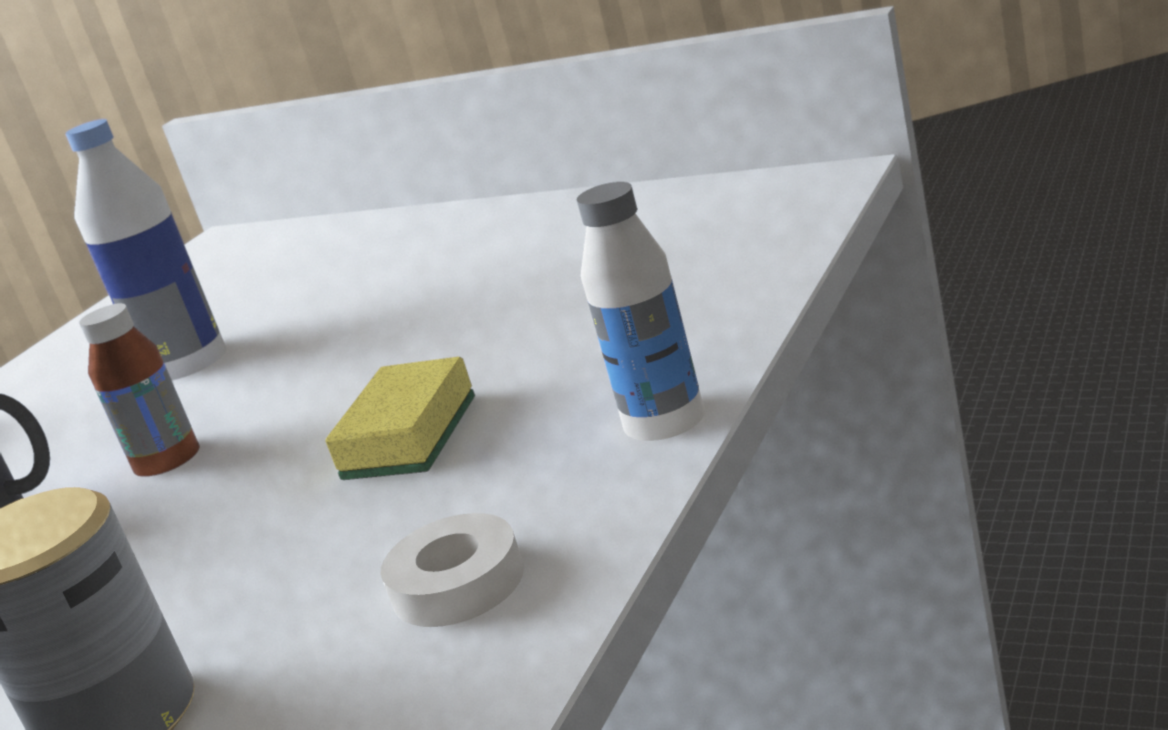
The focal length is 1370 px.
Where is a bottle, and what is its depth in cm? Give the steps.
Position in the image: (637, 318)
Opposite edges: (602, 184), (668, 437)
Size in pixels = sqrt((668 - 602)**2 + (437 - 184)**2) = 261 px
True size ~ 14.3 cm
Distance from the camera = focal length * true size / size in pixels = 1370 * 14.3 / 261 = 75.1 cm
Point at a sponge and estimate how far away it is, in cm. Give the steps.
Position in the image: (401, 419)
Opposite edges: (333, 428), (465, 410)
Size in pixels = sqrt((465 - 333)**2 + (428 - 410)**2) = 133 px
True size ~ 8.3 cm
Distance from the camera = focal length * true size / size in pixels = 1370 * 8.3 / 133 = 85.5 cm
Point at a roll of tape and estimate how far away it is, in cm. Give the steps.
Position in the image: (460, 584)
Opposite edges: (387, 591), (518, 548)
Size in pixels = sqrt((518 - 387)**2 + (591 - 548)**2) = 138 px
True size ~ 6.5 cm
Distance from the camera = focal length * true size / size in pixels = 1370 * 6.5 / 138 = 64.5 cm
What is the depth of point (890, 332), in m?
1.144
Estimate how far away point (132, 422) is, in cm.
86.8
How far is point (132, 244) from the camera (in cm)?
98.6
